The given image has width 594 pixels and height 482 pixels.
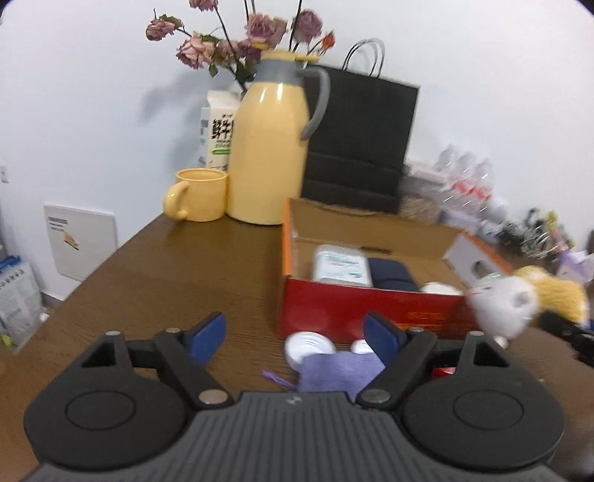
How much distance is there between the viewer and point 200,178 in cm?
50.2

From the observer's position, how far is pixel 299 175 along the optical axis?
1.588 ft

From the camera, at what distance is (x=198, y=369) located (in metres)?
0.071

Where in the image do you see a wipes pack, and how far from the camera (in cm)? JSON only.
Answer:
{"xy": [342, 265], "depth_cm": 30.9}

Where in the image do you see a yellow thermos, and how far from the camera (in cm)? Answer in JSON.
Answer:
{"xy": [268, 148], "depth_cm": 43.2}

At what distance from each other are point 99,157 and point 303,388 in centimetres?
90.6

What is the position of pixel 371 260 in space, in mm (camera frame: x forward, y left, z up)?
(375, -104, -18)

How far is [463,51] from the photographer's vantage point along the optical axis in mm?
510

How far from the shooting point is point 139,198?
755mm

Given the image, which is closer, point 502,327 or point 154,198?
point 502,327

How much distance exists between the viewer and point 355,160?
576mm

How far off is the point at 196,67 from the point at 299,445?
1.827 ft

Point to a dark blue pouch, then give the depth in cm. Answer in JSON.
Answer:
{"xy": [390, 272], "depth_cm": 34.2}

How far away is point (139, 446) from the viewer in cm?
3.7

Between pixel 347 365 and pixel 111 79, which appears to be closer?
pixel 347 365

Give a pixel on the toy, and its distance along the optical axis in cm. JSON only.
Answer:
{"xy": [520, 300], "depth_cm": 17.1}

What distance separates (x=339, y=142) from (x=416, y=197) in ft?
0.705

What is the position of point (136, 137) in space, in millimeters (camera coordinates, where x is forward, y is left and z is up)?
(672, 468, 325)

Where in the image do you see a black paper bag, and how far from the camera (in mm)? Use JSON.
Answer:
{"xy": [362, 136], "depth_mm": 554}

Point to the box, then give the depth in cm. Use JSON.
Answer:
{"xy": [356, 311], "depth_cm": 23.4}

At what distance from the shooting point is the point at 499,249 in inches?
24.76

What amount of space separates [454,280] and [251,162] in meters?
0.397

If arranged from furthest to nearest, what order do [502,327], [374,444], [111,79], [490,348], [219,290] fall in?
[111,79] → [219,290] → [502,327] → [490,348] → [374,444]
